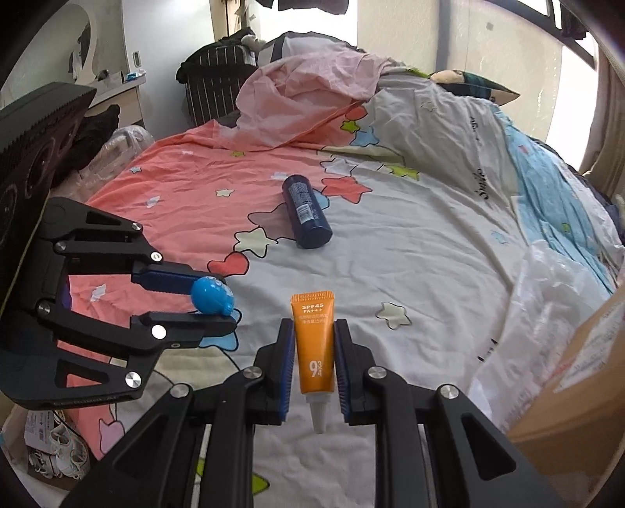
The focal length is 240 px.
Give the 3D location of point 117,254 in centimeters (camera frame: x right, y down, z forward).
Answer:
(-10.6, -0.7, 9.8)

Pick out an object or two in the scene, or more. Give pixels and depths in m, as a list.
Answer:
- dark suitcase (219,86): 0.698 m
- orange sunscreen tube (313,346): 0.109 m
- crumpled pink sheet (305,98): 0.436 m

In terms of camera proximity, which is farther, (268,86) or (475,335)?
(268,86)

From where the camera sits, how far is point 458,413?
54mm

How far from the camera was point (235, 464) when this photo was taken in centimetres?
4.1

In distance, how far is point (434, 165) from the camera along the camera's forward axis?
15.19 inches

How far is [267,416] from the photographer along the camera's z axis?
6.6cm

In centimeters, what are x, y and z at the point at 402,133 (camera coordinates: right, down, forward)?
(17.6, -26.4, 39.7)

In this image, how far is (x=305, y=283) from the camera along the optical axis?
247 mm

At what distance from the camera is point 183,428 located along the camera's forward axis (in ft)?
0.172

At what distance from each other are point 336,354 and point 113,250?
0.127 m

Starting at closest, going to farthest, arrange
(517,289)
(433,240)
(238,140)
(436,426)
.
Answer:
(436,426)
(517,289)
(433,240)
(238,140)

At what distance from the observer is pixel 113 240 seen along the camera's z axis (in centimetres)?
10.8

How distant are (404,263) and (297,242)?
0.129 metres

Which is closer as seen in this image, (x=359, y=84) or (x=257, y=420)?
(x=257, y=420)

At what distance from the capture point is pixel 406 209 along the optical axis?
0.331m

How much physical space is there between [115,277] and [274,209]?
0.258 metres

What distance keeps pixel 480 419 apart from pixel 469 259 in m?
0.270
